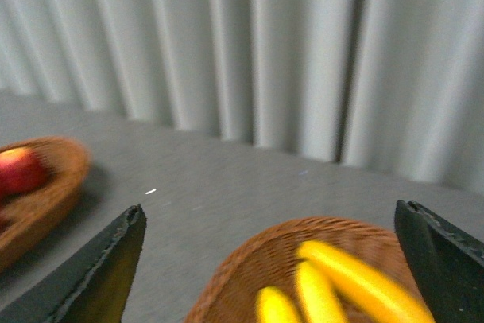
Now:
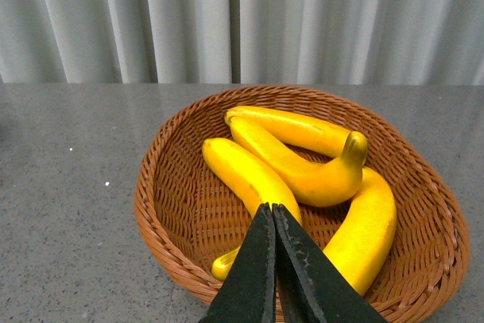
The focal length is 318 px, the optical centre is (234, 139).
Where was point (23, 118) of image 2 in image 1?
[131, 172]
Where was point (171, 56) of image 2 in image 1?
[274, 123]
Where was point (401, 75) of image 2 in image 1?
out of view
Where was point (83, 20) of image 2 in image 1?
[198, 76]
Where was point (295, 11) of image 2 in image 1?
[429, 100]
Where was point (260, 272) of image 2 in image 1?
on the gripper
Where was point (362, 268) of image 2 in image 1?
out of view
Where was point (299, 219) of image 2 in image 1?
out of view
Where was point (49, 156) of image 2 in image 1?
hidden
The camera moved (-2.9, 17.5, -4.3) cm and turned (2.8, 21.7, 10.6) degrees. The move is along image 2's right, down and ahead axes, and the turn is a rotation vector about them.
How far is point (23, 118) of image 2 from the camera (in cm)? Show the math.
In image 1: (131, 172)
Lens distortion: small
With the camera's turn undone = (131, 172) rotated by (-2.8, -21.7, -10.6) degrees = (-18, 233)
Shift in y = 233 - 118 = 115 px
Pixels from centre = 233 - 139 = 94 px
Depth = (focal length * move down - pixels from centre * move ahead) / shift = (318 * 17.5 - 94 * (-4.3)) / 115 = (5565 - (-404.2)) / 115 = 5969.2 / 115 = 51.9 cm
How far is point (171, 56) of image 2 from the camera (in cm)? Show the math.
In image 1: (274, 123)
Lens distortion: small
With the camera's turn undone = (274, 123) rotated by (-2.8, -21.7, -10.6) degrees = (150, 143)
Shift in y = 143 - 56 = 87 px
Pixels from centre = 143 - 139 = 4 px
Depth = (focal length * move down - pixels from centre * move ahead) / shift = (318 * 17.5 - 4 * (-4.3)) / 87 = (5565 - (-17.2)) / 87 = 5582.2 / 87 = 64.2 cm
